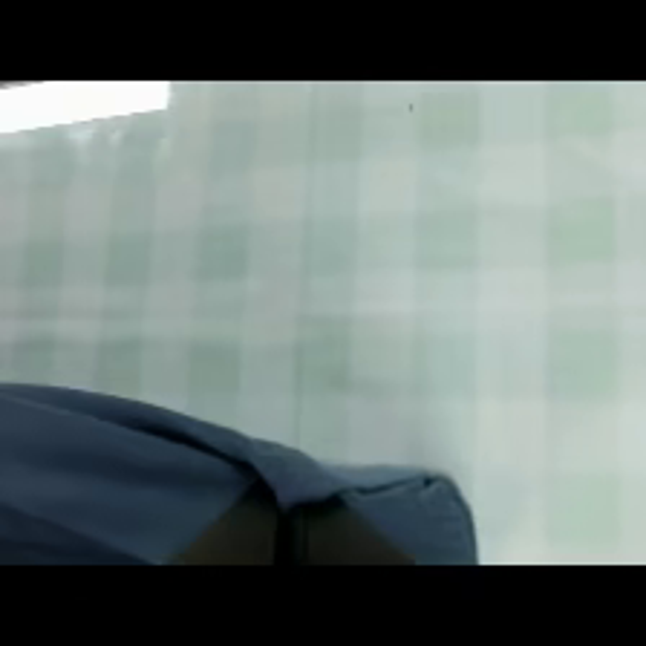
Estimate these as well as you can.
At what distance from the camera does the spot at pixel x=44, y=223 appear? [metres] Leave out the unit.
0.544
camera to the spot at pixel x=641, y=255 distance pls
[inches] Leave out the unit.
15.5
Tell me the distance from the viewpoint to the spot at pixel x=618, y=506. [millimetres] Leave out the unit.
377
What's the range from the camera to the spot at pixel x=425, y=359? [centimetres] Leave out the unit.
42.7
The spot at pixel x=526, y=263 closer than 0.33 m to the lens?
No
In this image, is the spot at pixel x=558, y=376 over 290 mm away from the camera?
Yes
